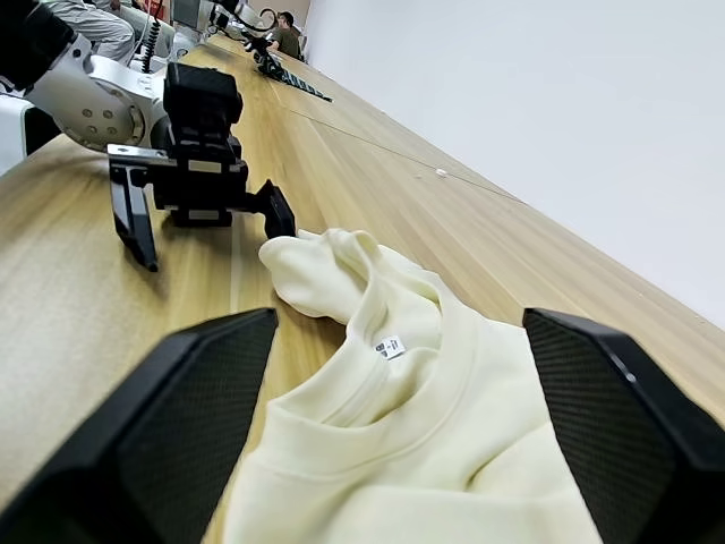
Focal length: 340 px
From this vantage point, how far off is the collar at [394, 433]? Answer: 16.1 cm
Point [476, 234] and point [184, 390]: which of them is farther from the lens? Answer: Point [476, 234]
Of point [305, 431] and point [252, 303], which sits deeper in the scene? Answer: Point [252, 303]
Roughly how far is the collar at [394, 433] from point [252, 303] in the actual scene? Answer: 13.2 cm
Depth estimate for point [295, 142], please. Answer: 59.6 cm
